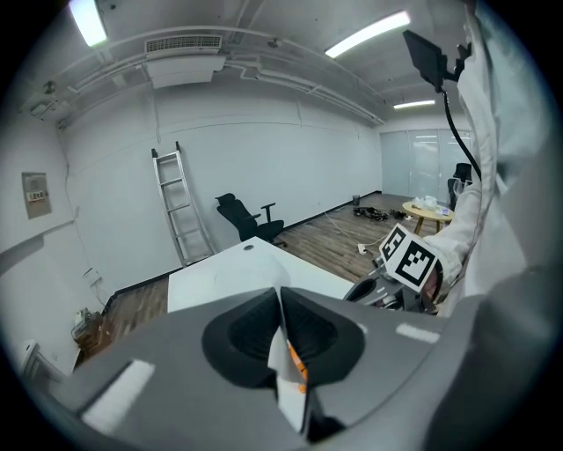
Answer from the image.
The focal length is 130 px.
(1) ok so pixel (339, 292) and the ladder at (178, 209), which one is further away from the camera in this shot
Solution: ladder at (178, 209)
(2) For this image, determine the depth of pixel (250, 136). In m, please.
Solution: 1.780
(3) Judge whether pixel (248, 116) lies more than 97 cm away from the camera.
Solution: yes
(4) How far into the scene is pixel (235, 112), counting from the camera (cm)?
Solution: 155.9
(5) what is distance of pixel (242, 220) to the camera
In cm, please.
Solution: 149.6
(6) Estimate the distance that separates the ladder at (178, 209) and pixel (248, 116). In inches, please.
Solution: 66.0
